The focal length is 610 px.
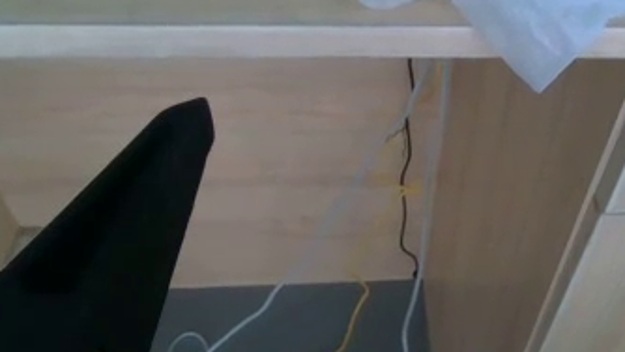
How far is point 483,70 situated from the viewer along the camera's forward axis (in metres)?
0.681

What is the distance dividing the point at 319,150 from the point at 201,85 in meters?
0.213

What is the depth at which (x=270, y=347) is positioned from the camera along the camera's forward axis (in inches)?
48.21

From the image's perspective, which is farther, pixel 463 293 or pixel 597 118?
pixel 463 293

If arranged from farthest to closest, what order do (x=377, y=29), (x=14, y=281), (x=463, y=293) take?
1. (x=463, y=293)
2. (x=377, y=29)
3. (x=14, y=281)

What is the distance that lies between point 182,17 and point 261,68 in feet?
1.967

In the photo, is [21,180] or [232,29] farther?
[21,180]

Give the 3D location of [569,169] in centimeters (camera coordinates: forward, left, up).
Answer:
(44.6, -19.6, 0.4)

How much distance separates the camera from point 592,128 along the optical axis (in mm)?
400

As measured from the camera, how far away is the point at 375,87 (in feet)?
3.001

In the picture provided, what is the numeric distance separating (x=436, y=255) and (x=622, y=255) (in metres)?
0.602

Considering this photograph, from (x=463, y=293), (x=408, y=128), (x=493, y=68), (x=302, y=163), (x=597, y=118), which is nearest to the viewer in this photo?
(x=597, y=118)

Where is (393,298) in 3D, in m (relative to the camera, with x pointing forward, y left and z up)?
(1.247, -0.168, -0.248)

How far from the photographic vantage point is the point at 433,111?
3.008 feet

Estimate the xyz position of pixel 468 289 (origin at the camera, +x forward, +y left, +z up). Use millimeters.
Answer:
(811, -210, -152)

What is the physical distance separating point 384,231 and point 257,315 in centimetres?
31.3

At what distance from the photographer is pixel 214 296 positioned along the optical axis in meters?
1.304

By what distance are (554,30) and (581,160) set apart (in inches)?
7.49

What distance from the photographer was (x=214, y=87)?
0.939m

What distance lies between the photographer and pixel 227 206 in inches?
44.65

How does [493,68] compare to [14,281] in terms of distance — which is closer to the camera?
[14,281]

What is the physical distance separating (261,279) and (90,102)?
51.5 cm

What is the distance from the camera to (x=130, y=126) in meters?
1.001
